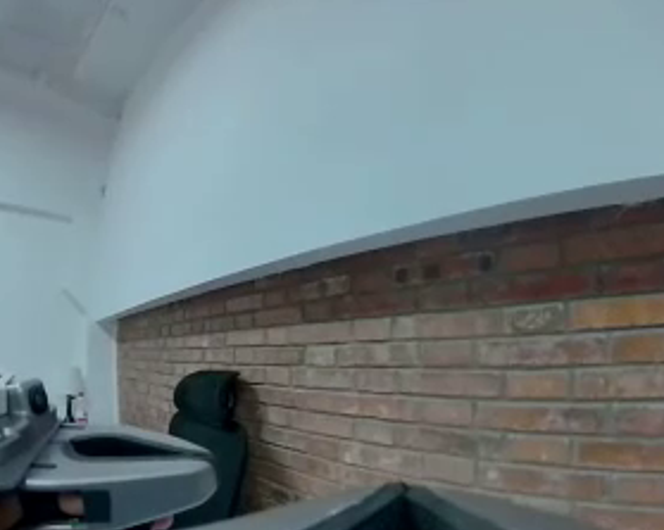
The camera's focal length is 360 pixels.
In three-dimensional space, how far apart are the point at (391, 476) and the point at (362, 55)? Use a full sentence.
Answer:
The segment joining the point at (391, 476) and the point at (362, 55) has a length of 92.8 centimetres.
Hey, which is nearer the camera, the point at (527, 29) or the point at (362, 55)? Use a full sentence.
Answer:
Of the point at (362, 55) and the point at (527, 29), the one nearer the lens is the point at (527, 29).
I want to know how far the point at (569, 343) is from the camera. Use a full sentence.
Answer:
The image puts the point at (569, 343) at a depth of 48.7 centimetres.
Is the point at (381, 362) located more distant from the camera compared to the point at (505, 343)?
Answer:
yes
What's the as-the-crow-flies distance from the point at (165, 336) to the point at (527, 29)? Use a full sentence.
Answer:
Taking depth into account, the point at (165, 336) and the point at (527, 29) are 174.1 centimetres apart.
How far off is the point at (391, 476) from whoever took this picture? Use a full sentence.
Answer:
The z-distance from the camera to the point at (391, 476) is 68.4 centimetres.
